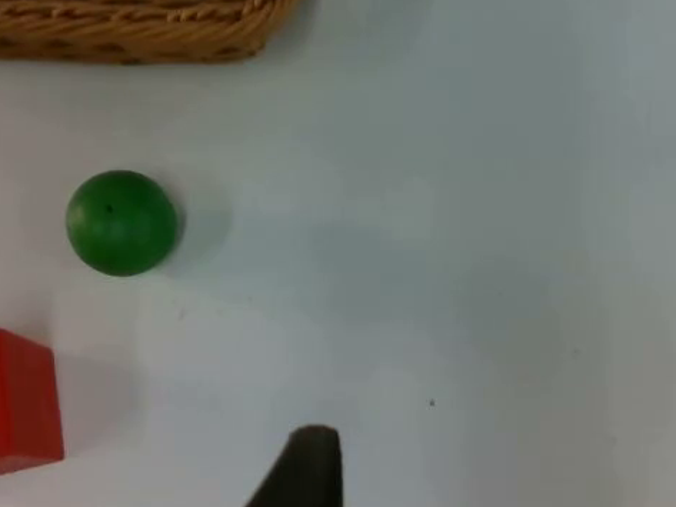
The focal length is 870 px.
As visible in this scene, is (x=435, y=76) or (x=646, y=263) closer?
(x=646, y=263)

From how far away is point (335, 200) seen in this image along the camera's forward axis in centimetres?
39.0

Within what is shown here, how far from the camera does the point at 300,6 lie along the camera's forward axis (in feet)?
1.38

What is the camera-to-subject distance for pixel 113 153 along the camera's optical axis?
1.331ft

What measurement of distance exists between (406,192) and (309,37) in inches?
3.59

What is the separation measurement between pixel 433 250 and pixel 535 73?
98 mm

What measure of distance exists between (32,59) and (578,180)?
25.9 cm

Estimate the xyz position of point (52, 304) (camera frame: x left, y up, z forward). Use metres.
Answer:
(0.124, -0.022, 0.386)

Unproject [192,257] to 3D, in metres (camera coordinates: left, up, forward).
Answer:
(0.064, -0.002, 0.388)

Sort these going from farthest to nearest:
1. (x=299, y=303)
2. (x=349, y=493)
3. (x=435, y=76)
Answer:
(x=435, y=76) → (x=299, y=303) → (x=349, y=493)

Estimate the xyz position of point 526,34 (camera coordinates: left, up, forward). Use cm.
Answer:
(-8.9, 10.3, 40.7)

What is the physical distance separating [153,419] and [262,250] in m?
0.08

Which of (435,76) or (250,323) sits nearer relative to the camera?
(250,323)

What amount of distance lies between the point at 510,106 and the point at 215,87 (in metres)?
0.14

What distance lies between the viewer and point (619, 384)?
356 mm

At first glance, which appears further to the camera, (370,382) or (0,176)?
(0,176)

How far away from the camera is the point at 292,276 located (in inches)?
15.01

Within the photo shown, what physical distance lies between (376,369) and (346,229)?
6.4cm

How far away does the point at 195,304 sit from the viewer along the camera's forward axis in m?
0.38

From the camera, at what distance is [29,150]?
0.41m

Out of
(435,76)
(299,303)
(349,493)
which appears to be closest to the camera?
(349,493)

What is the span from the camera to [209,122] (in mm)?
407

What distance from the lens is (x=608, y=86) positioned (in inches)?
15.58
